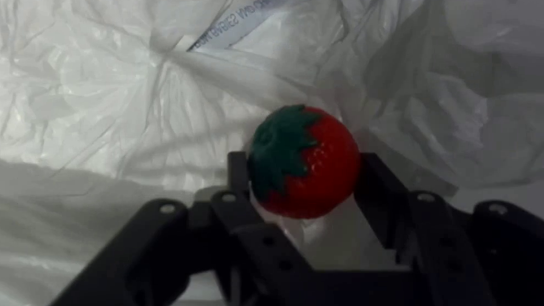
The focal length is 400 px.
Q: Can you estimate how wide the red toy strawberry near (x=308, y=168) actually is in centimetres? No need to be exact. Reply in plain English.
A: For the red toy strawberry near (x=308, y=168), the width is 4 centimeters.
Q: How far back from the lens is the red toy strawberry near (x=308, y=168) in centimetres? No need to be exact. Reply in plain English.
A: The distance between the lens and the red toy strawberry near (x=308, y=168) is 15 centimeters.
